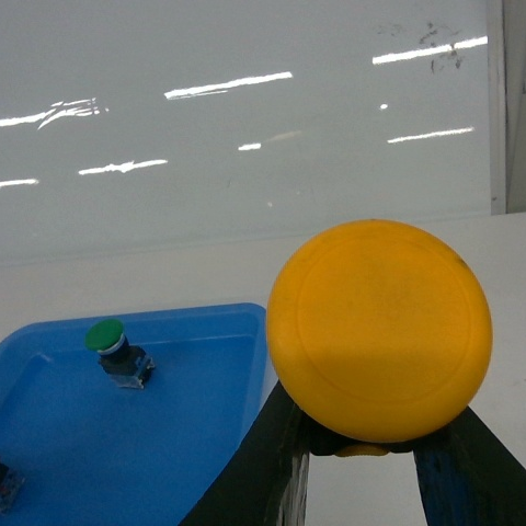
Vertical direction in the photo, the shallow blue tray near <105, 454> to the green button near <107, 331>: up.
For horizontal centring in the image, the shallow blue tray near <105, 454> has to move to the right.
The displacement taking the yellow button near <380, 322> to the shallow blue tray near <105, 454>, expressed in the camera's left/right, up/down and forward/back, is 20.9 centimeters to the left, 16.4 centimeters down and 33.6 centimeters forward.
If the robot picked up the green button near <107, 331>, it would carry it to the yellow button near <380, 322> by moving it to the right in the frame.
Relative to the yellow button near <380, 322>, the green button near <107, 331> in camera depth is farther.
